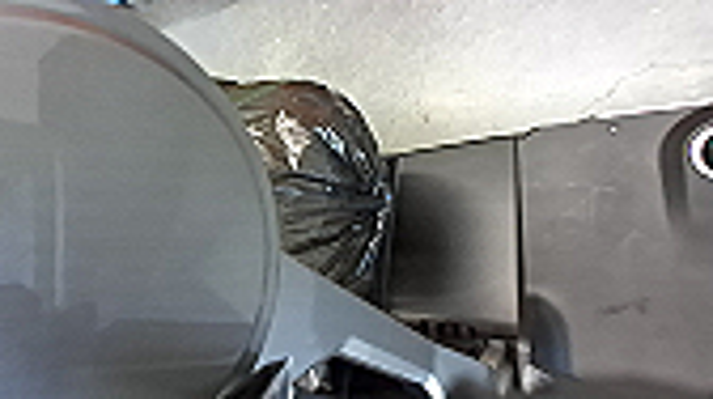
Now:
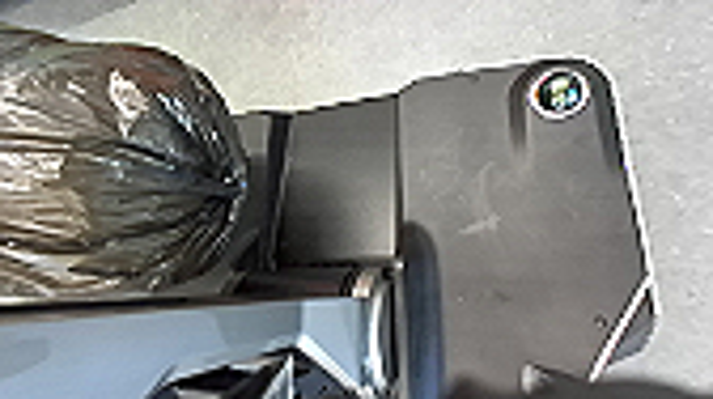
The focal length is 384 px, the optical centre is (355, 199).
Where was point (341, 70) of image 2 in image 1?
[474, 77]
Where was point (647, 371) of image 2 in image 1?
out of view
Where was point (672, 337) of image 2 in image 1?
out of view
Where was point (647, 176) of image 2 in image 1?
out of view
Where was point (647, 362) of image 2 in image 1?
out of view
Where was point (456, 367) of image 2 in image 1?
out of view
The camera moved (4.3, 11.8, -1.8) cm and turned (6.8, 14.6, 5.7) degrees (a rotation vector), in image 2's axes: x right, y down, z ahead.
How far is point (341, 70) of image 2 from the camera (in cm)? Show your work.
Same point in image 1: (474, 77)
Lens distortion: small
Without the rotation = (474, 77) rotated by (-6.8, -14.6, -5.7) degrees = (361, 124)
Parallax in y = 124 - 70 = 54 px
Pixels from centre = 124 - 199 = -75 px
Depth = (focal length * move down - pixels from centre * move ahead) / parallax = (384 * 11.8 - (-75) * (-1.8)) / 54 = (4531.2 - 135) / 54 = 4396.2 / 54 = 81.4 cm
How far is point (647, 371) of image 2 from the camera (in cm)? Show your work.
Same point in image 1: out of view, so can't triangulate
Depth by eye ~ 55.3 cm
